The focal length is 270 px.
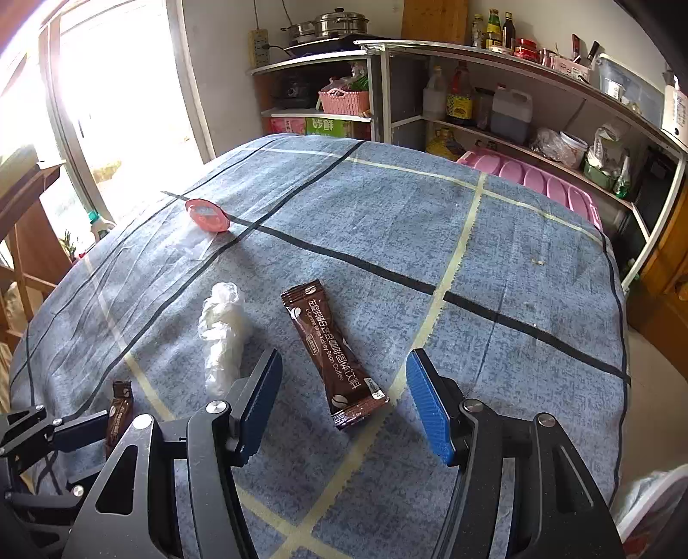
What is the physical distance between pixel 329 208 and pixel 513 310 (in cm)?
17.2

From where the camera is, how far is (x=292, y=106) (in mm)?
1045

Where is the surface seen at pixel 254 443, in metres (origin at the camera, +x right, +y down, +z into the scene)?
(-0.028, 0.050, 0.071)

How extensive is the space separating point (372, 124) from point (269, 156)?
64.7cm

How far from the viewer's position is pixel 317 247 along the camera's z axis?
0.198 meters

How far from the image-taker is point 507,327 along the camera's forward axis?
13.5 centimetres

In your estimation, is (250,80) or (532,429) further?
(250,80)

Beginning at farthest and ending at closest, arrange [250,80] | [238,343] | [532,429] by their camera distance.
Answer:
[250,80]
[238,343]
[532,429]

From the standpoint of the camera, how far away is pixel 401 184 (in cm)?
25.0

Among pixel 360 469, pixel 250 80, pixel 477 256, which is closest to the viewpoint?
pixel 360 469

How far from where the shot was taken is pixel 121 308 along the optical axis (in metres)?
0.172

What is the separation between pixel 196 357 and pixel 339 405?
9.4cm

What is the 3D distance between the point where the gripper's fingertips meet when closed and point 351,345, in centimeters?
1.4

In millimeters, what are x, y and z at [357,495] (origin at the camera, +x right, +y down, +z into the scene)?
(7, 89, 89)

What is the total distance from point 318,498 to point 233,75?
1.457 metres

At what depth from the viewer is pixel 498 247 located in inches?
7.11

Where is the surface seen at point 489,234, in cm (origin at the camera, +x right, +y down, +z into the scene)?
(12.1, -4.5, 19.1)

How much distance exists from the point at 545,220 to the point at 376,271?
0.614 ft

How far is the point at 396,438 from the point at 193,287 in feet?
0.564

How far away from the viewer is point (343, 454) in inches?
4.04

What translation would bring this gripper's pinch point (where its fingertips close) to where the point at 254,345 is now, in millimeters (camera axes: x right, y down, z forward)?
(-52, -4, 15)

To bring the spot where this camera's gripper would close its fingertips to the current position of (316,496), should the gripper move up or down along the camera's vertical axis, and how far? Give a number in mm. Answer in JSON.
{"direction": "down", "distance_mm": 55}

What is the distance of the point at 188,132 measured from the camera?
3.317 feet

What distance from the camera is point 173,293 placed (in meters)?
0.179

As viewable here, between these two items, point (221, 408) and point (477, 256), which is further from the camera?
point (477, 256)

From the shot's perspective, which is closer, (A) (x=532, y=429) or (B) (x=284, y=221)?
(A) (x=532, y=429)

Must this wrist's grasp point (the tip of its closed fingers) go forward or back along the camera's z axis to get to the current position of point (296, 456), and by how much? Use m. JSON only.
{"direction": "back", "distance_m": 0.026}
